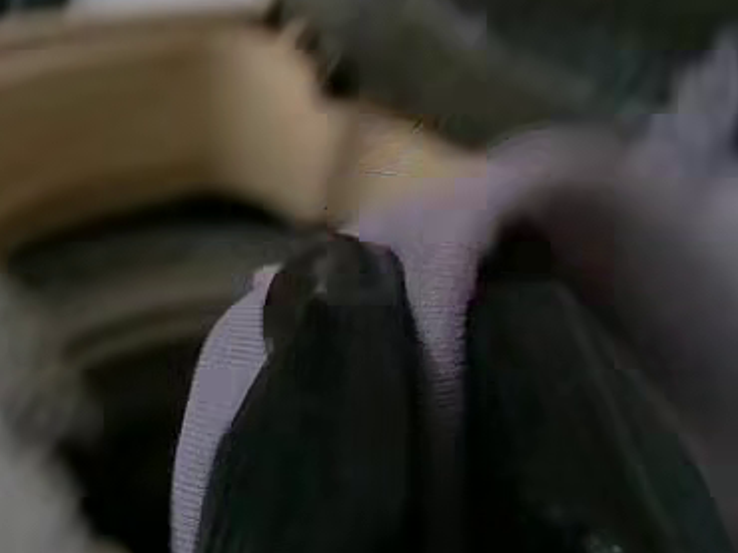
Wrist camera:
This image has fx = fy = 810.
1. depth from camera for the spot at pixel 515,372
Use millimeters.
67 millimeters or so.
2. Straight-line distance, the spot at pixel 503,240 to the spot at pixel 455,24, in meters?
It comes to 0.315 meters.
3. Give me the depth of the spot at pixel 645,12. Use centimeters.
About 33.0 centimeters.
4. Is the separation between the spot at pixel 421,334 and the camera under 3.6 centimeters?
No
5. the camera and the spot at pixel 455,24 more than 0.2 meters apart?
Yes
